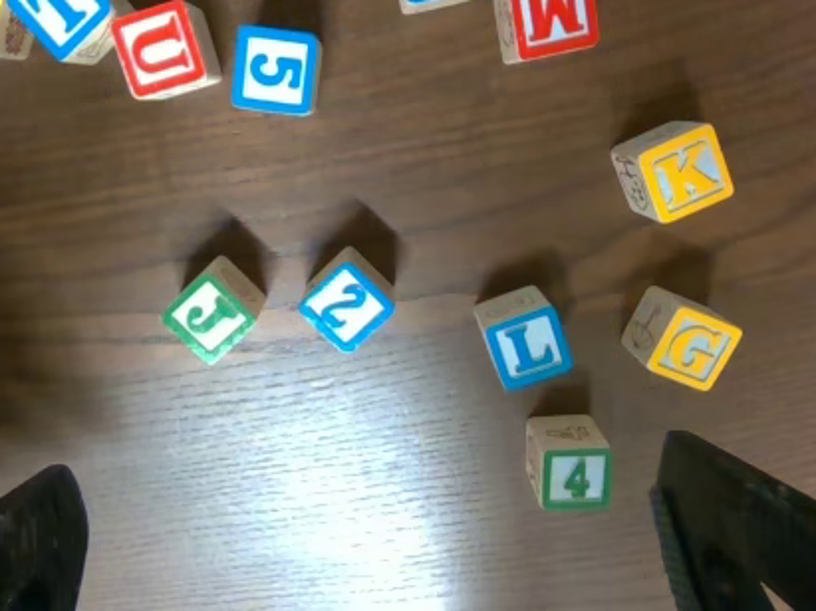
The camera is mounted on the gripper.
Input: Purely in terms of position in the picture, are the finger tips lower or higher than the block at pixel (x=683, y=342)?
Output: lower
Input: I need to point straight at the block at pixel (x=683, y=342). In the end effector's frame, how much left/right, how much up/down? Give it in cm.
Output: right 13.7 centimetres and down 6.7 centimetres
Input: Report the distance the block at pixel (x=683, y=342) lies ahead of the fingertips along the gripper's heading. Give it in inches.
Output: about 6.2 inches
